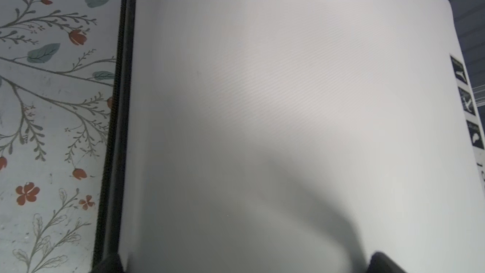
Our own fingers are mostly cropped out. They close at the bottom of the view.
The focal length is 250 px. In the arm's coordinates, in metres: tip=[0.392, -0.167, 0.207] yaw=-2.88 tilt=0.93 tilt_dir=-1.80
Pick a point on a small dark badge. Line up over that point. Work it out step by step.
Small dark badge: at (474, 129)
Going straight down, the gripper lands at: (142, 237)
Offset right in the picture: about 0.199 m
Offset up in the picture: about 0.077 m
Picture right, in the arm's axes = (cos(yaw), sin(yaw)) = (cos(-2.88), sin(-2.88)) = (-0.966, -0.259)
Picture up, in the arm's axes = (-sin(yaw), cos(yaw)) = (0.259, -0.966)
Move = offset right * picture right + offset up * picture up = 0.199 * (-0.966, -0.259) + 0.077 * (0.259, -0.966) = (-0.172, -0.126) m
Target = tip + move = (0.392, -0.167) + (-0.172, -0.126) = (0.220, -0.293) m
Distance to move = sqrt((-0.172)^2 + (-0.126)^2) = 0.213 m
Lined up before moving (within 0.02 m)? 0.213 >= 0.02, so no
